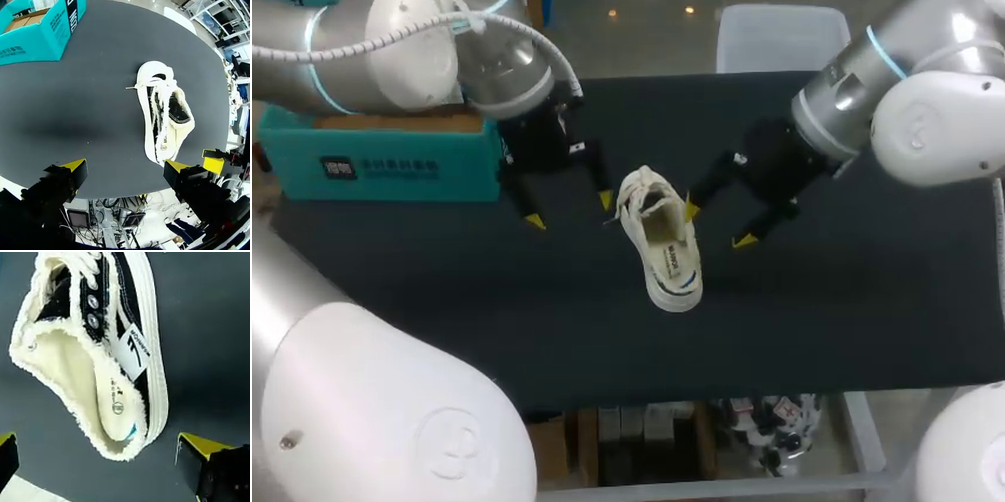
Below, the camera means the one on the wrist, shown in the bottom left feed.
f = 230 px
Input: Say how far the spot at pixel (138,424) is from the sneaker @ (91,334).
(1) 85 mm
(2) 164 mm
Output: 1
Input: Say how far the spot at pixel (0,452) is from the spot at pixel (119,324).
(1) 27 mm
(2) 59 mm
(3) 283 mm
(4) 129 mm
Output: 4
Input: Say how far the spot at pixel (56,475) is from the spot at pixel (191,275).
(1) 36 mm
(2) 74 mm
(3) 154 mm
(4) 319 mm
Output: 4
